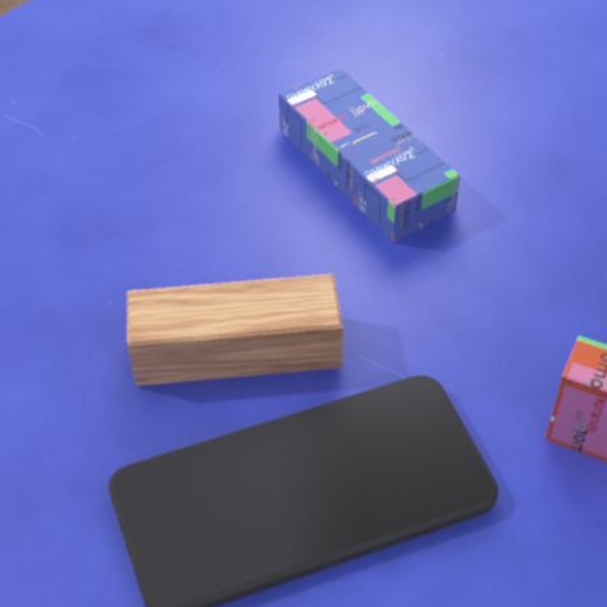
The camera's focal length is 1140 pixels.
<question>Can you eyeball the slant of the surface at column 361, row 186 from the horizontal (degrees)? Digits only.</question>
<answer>89</answer>
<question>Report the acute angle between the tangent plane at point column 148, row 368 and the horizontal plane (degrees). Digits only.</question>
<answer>90</answer>
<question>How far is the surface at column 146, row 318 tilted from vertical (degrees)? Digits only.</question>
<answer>90</answer>
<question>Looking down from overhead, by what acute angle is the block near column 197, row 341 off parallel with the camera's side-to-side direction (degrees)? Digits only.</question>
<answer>6</answer>
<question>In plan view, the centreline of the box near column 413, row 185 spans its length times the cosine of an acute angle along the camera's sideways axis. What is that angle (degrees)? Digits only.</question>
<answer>56</answer>
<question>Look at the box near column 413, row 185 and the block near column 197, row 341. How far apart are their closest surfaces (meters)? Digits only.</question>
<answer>0.053</answer>
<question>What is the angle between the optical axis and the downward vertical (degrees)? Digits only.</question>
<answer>42</answer>
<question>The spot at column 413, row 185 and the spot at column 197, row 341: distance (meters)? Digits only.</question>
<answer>0.133</answer>
